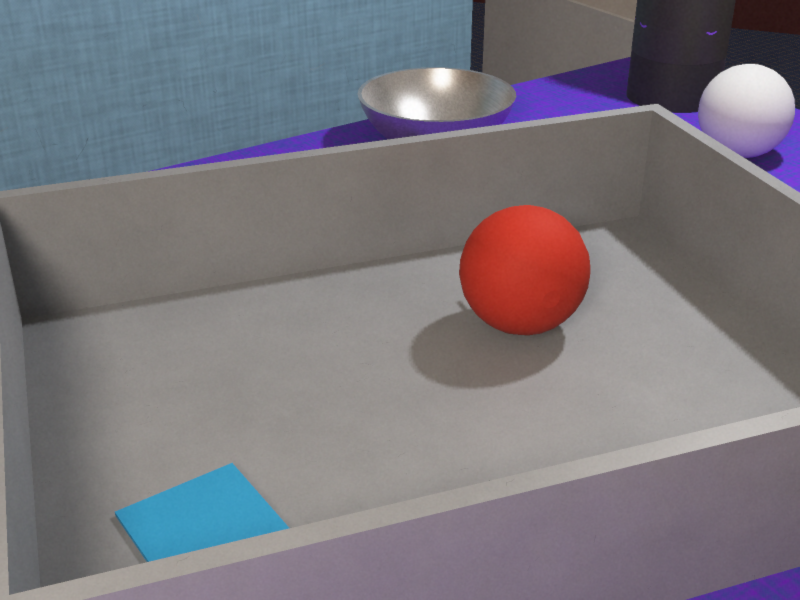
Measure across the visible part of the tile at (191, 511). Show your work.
Actual size ≈ 5.7 cm
Edge pixels: (124, 528), (260, 495)
Apparent size = √((260 - 124)² + (528 - 495)²) = 140 px
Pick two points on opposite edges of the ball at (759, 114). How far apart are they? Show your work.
Actual size ≈ 6.5 cm
Edge pixels: (709, 83), (788, 132)
Apparent size = √((788 - 709)² + (132 - 83)²) = 93 px
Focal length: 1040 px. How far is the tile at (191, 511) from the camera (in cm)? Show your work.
Depth = focal length × actual size / apparent size = 1040 × 5.7 / 140 = 42.3 cm
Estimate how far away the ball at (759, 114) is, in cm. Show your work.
Depth = focal length × actual size / apparent size = 1040 × 6.5 / 93 = 72.7 cm
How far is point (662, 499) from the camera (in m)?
0.364
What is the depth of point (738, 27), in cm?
365.6
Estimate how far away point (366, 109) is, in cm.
75.0
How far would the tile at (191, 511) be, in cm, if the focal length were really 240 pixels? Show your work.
Depth = focal length × actual size / apparent size = 240 × 5.7 / 140 = 9.8 cm
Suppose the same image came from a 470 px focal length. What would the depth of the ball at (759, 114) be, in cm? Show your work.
Depth = focal length × actual size / apparent size = 470 × 6.5 / 93 = 32.8 cm
